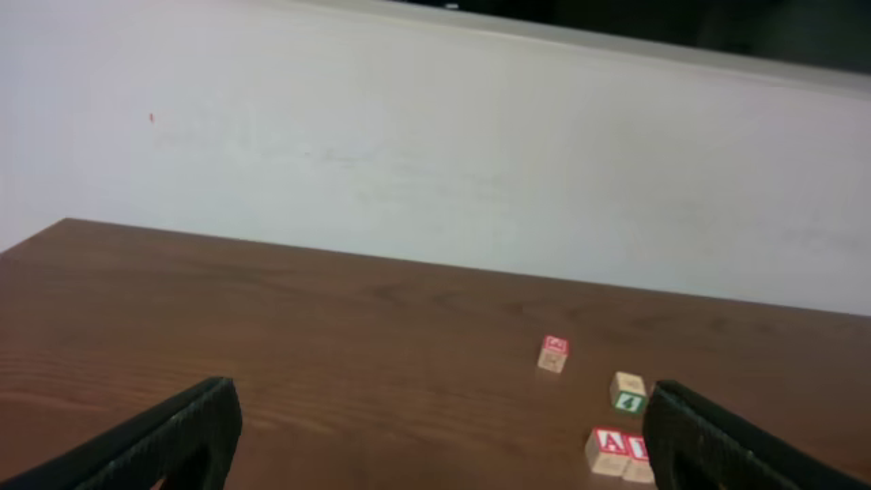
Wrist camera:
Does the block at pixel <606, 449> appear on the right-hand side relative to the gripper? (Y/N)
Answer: Y.
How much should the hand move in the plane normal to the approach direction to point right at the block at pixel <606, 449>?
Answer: Right by 0.159m, down by 0.286m.
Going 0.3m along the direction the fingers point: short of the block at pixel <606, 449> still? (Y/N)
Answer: N.
